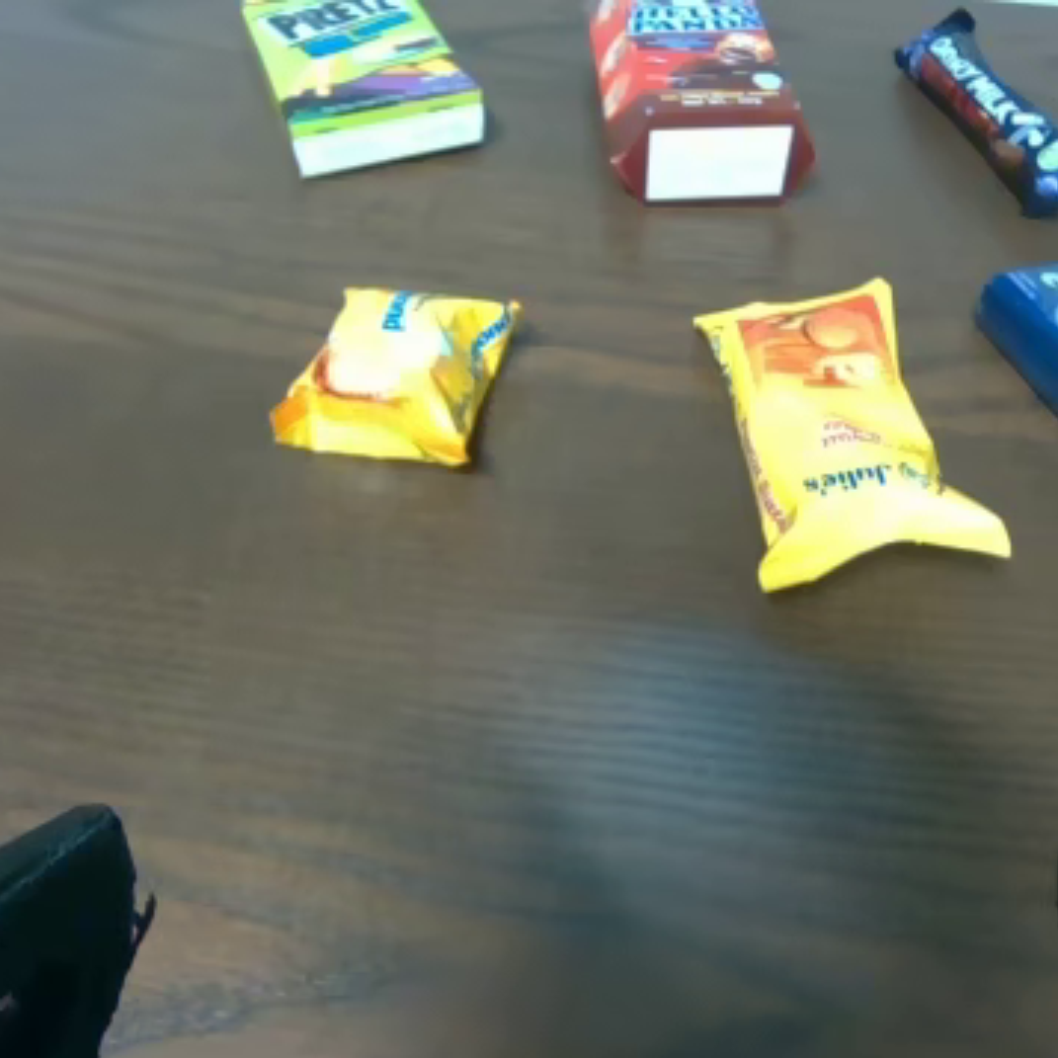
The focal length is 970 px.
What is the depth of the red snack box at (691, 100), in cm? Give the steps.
Physical size ≈ 7.8 cm
Endpoints: (601, 102), (797, 98)
Size in pixels = √((797 - 601)² + (102 - 98)²) = 196 px
Depth = focal length · physical size / size in pixels = 970 · 7.8 / 196 = 38.6 cm
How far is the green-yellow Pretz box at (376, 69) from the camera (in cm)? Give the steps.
Physical size ≈ 7.3 cm
Endpoints: (274, 90), (448, 55)
Size in pixels = √((448 - 274)² + (90 - 55)²) = 177 px
Depth = focal length · physical size / size in pixels = 970 · 7.3 / 177 = 40.0 cm
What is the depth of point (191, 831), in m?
0.217
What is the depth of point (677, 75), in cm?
36.9
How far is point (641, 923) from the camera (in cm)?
20.8
